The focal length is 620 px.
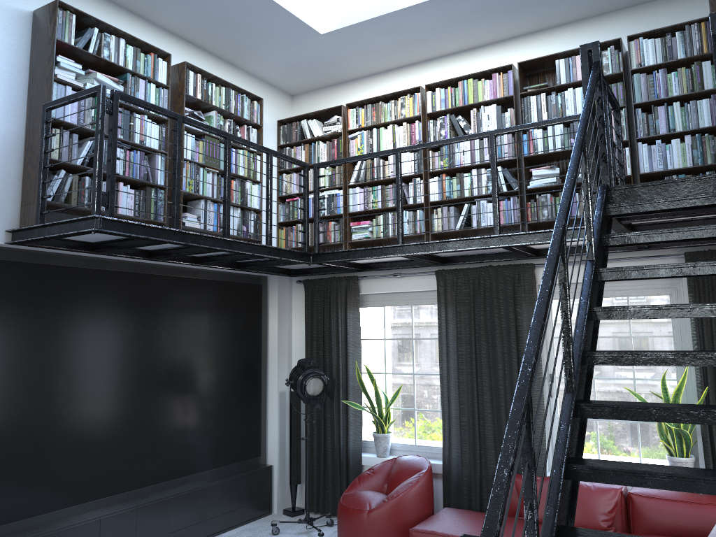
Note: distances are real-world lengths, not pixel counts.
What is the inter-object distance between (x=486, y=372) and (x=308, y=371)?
5.22 feet

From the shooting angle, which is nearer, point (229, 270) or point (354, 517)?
point (354, 517)

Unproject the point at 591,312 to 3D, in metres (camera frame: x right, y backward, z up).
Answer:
(0.97, -2.57, -0.29)

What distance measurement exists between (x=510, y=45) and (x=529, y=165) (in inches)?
48.4

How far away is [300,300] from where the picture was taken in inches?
266

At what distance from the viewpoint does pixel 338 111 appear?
6587mm

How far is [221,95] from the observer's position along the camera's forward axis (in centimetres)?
575

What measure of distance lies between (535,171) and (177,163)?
2.94 m

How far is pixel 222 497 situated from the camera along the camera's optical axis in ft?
18.8

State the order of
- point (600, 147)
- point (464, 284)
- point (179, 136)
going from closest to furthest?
point (600, 147), point (179, 136), point (464, 284)

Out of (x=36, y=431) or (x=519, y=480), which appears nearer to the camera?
(x=36, y=431)

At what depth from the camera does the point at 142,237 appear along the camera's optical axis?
3988 mm

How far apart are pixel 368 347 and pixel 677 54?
3844 mm

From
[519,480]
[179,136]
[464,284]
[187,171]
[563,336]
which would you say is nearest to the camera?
[563,336]

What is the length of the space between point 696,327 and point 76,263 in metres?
4.73

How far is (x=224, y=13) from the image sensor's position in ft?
17.4

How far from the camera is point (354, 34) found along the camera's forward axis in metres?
5.71

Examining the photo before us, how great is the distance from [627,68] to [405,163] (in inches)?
82.3

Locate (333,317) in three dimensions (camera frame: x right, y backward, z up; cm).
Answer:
(-26, -641, -77)

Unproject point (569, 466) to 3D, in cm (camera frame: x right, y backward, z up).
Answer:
(69, -202, -73)

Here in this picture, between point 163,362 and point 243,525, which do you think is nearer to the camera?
point 163,362

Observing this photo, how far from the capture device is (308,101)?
704 centimetres

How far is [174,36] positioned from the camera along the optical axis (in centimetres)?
567
